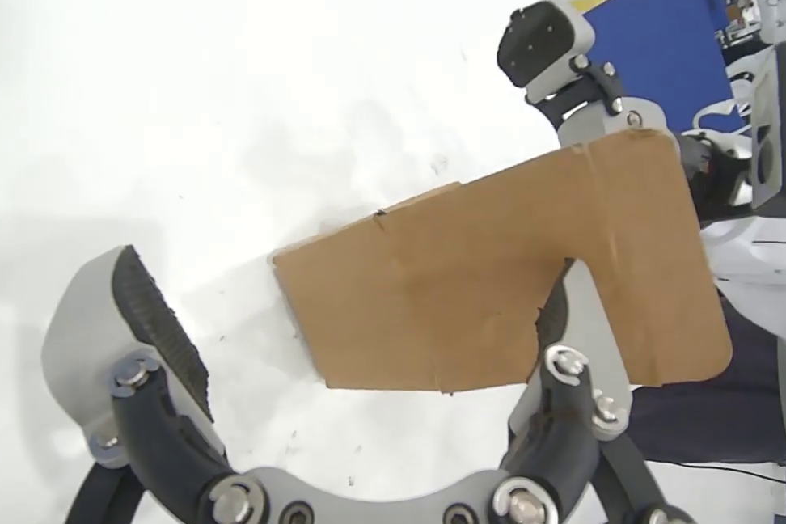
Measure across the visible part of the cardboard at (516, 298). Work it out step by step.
Real size ~ 18.0 cm
Edge pixels: (313, 358), (701, 244)
Apparent size = sqrt((701 - 313)**2 + (358 - 244)**2) = 404 px
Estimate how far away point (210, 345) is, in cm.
19.2
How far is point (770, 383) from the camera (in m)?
0.726
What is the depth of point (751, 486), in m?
3.954
